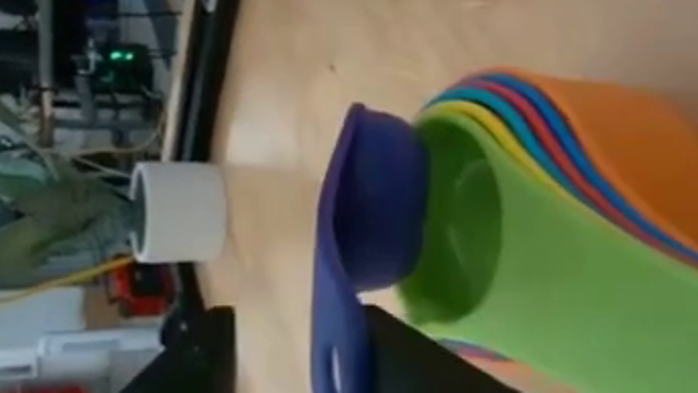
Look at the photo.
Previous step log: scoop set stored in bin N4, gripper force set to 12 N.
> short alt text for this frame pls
Purple scoop beside nested colorful measuring cups
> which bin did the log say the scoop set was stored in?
The scoop set was stored in bin N4.
> Which one is less deep in the scene, pixel (601, 23) or the green cup at pixel (473, 245)?
The green cup at pixel (473, 245).
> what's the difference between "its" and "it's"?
"Its" is possessive, while "it's" is short for "it is" or "it has".
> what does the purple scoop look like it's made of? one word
Plastic
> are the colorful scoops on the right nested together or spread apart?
They're nested together in a stack.
